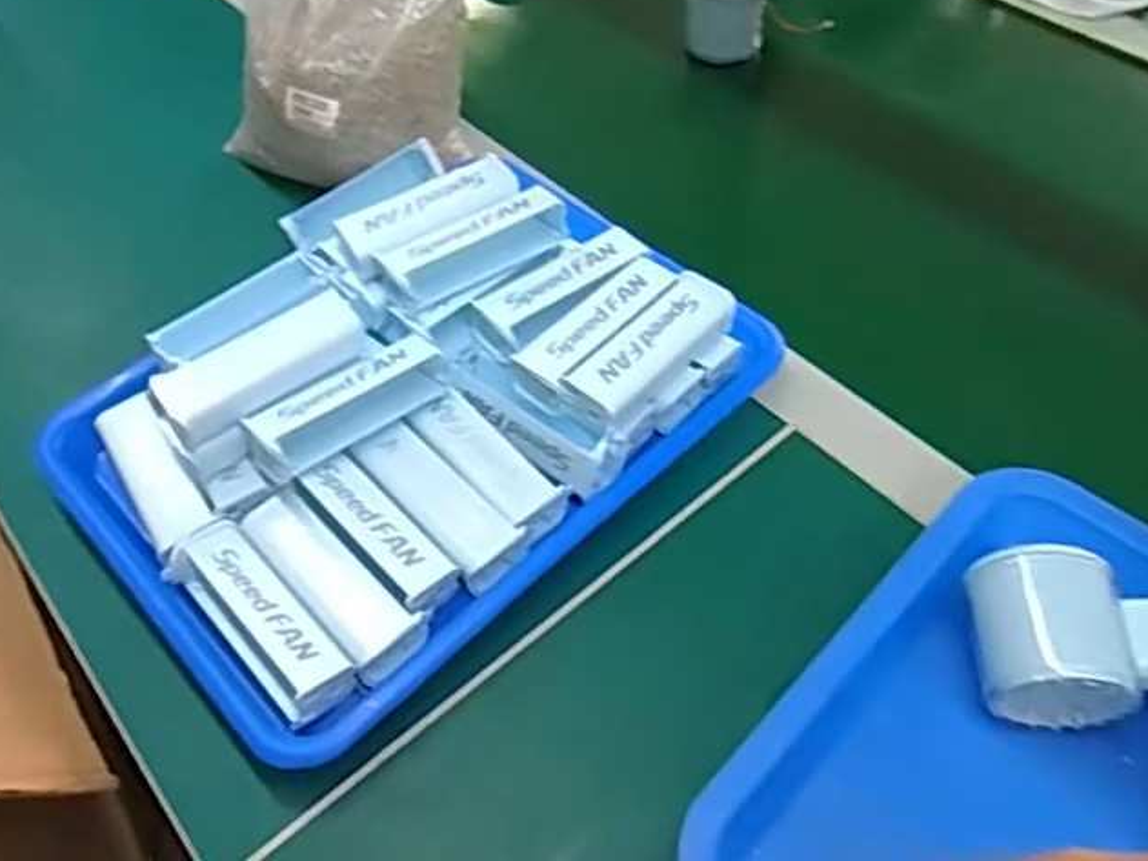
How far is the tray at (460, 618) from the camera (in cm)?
52.9
